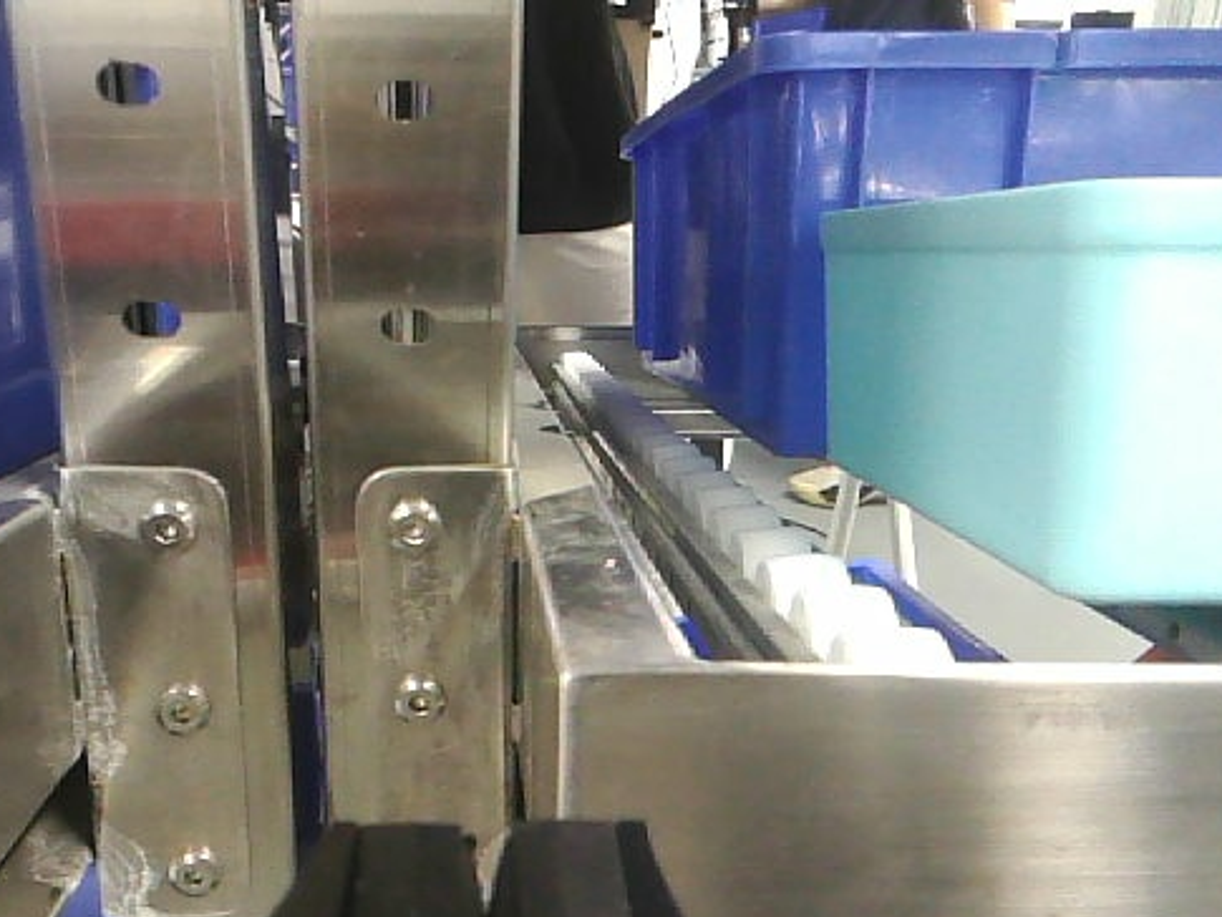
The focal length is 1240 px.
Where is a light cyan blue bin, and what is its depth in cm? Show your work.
Pixel: (1064, 364)
Endpoints: (1059, 185), (1059, 590)
Size in the image = 590 − 185 = 405 px
Physical size ≈ 10.0 cm
Depth = focal length × physical size / size in the image = 1240 × 10.0 / 405 = 30.6 cm
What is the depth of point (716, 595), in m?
0.439
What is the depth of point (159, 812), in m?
0.325
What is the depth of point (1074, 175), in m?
0.501
